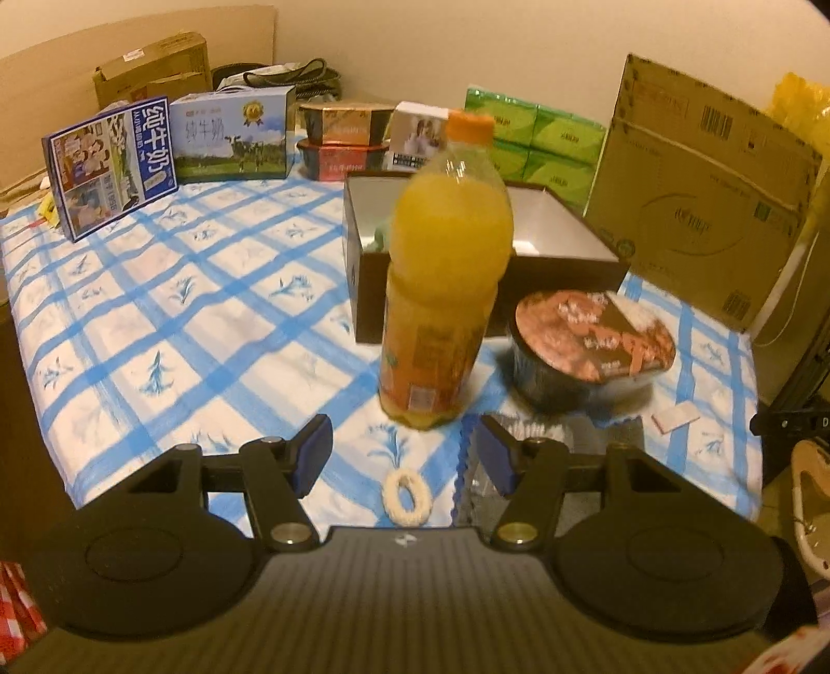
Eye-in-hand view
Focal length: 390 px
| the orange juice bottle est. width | 80 millimeters. |
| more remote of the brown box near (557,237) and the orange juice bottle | The brown box. |
